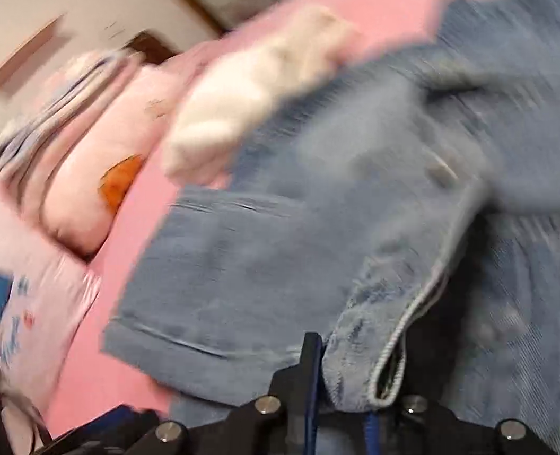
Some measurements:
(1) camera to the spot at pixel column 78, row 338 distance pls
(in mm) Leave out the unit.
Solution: 536
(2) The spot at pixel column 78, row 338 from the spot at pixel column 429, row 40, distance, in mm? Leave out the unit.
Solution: 732
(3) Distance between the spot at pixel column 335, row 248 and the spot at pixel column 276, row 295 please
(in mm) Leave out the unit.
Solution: 46
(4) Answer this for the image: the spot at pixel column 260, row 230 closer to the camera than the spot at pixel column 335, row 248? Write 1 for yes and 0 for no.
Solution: 0
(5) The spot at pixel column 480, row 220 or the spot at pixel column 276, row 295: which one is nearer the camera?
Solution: spot at pixel column 480, row 220
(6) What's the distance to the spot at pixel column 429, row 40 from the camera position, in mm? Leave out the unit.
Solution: 253
